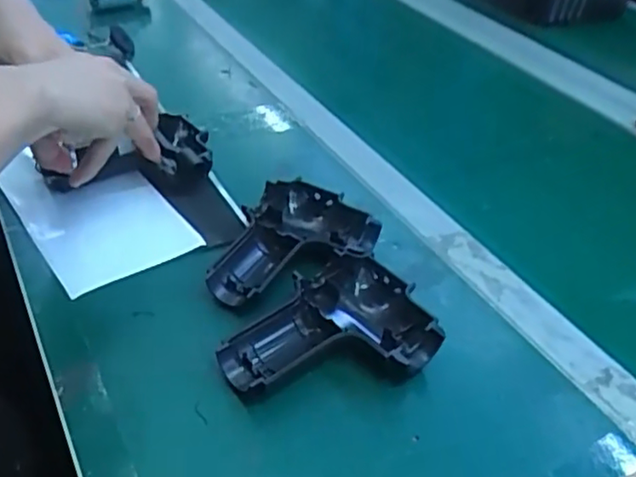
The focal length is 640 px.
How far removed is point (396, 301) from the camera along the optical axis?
1.492 feet

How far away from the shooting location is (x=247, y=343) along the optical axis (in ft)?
1.307

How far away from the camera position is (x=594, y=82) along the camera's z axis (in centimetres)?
120.8

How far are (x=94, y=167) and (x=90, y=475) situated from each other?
0.771 feet

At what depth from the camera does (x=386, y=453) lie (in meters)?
0.367

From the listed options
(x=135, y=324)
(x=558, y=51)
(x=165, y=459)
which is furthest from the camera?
(x=558, y=51)

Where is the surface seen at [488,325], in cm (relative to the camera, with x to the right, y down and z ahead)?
(12.1, 6.2, 46.0)

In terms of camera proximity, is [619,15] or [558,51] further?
[558,51]

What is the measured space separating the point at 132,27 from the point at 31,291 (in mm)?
529

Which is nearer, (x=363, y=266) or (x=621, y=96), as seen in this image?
(x=363, y=266)

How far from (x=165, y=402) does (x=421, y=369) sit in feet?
0.532

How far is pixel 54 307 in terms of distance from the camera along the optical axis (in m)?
0.432

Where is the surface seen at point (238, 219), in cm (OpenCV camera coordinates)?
(-6.4, -1.6, 51.4)

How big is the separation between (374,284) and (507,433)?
0.437 ft

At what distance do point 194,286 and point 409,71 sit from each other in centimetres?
85.7

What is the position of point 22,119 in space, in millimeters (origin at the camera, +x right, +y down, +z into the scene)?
(-171, -69, 362)

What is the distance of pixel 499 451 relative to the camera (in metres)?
0.376

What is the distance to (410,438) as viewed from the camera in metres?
0.378

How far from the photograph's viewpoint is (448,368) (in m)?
0.423

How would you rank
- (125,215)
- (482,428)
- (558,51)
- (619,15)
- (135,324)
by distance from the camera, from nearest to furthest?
(482,428), (135,324), (125,215), (619,15), (558,51)

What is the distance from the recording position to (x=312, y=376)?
0.401m

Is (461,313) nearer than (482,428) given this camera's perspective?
No

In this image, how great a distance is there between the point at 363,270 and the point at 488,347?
3.96 inches
